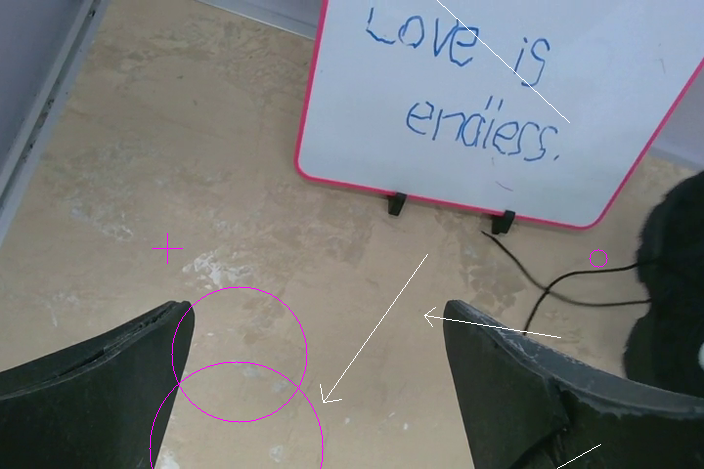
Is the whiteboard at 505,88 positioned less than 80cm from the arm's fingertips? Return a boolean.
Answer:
True
